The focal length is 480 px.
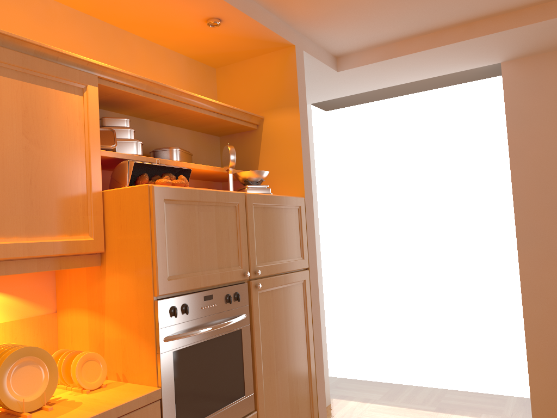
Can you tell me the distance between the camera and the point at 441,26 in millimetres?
2966

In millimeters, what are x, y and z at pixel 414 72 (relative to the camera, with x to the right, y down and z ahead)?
(987, -987, 3495)

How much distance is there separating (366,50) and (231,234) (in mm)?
1797

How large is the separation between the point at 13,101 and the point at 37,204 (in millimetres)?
358

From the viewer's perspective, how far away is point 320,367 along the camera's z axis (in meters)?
2.80

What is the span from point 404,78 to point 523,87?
0.81 meters

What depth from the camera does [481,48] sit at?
309 cm

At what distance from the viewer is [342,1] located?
2.57 meters

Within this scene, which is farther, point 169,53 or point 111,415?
point 169,53

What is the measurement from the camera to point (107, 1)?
222 centimetres

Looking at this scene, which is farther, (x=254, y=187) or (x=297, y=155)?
(x=297, y=155)

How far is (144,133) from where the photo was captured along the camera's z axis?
259 centimetres

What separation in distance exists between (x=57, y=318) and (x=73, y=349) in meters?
0.16

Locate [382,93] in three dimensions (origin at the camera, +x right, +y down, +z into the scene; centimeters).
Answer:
(93, -104, 433)

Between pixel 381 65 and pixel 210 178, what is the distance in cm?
143

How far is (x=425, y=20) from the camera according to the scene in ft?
9.40

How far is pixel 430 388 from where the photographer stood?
4.43m

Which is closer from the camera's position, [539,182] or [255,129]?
[255,129]

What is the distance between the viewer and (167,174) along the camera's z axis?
83.5 inches

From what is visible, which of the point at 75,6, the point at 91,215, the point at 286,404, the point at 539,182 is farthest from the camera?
the point at 539,182

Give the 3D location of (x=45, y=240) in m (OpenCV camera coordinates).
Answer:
(-0.82, 0.11, 1.70)

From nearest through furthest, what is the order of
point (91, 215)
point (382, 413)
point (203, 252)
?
point (91, 215) → point (203, 252) → point (382, 413)

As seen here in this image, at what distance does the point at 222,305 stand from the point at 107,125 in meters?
0.96
